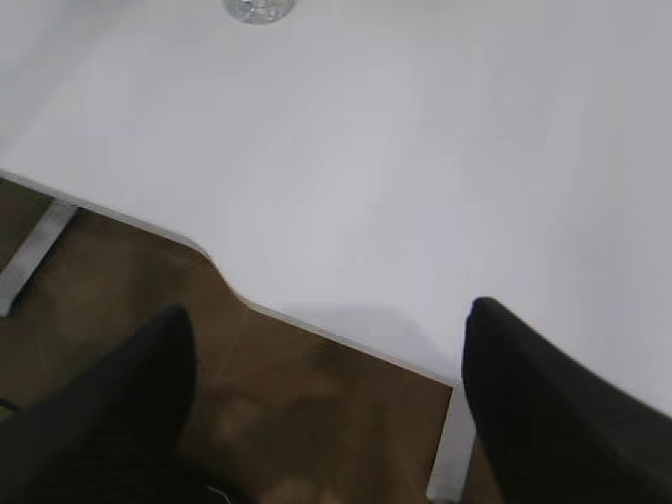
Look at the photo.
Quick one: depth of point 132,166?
0.338 meters

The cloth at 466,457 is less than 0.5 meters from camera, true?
not visible

